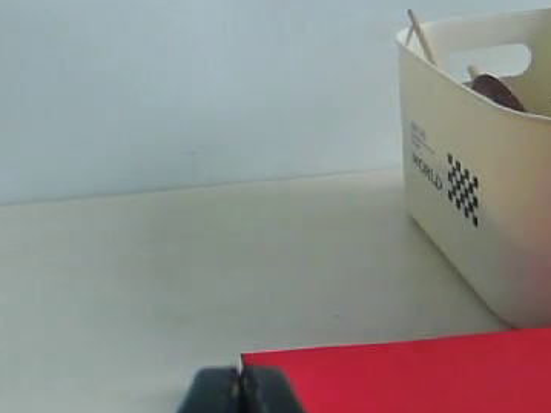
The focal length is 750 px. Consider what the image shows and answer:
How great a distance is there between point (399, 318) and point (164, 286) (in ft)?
0.543

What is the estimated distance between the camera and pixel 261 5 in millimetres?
612

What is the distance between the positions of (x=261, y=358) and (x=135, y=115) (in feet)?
0.957

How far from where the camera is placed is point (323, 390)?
38.3 centimetres

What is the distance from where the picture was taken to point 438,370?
0.394m

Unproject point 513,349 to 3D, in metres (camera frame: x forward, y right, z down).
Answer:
(0.408, 0.126, 0.076)

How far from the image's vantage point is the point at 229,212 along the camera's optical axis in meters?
0.629

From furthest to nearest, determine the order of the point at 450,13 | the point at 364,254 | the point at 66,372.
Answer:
1. the point at 450,13
2. the point at 364,254
3. the point at 66,372

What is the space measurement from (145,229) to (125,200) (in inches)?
2.54

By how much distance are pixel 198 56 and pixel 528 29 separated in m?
0.262

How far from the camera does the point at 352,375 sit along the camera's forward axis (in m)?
0.394

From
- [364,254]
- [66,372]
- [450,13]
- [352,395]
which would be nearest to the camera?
[352,395]

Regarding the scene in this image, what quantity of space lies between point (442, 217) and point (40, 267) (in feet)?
0.976

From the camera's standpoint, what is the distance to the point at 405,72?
0.535 m

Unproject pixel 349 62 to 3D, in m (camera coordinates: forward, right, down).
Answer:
(0.642, 0.062, -0.121)

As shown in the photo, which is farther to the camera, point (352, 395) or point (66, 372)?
point (66, 372)

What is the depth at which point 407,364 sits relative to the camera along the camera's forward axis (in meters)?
0.399

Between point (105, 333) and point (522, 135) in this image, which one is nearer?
point (522, 135)

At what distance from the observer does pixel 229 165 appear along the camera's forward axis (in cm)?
67.6

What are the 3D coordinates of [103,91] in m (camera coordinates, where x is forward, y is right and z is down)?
(0.632, -0.145, -0.097)

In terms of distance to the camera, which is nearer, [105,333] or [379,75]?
[105,333]

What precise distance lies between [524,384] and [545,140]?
0.123 metres

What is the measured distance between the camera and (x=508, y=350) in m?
0.406
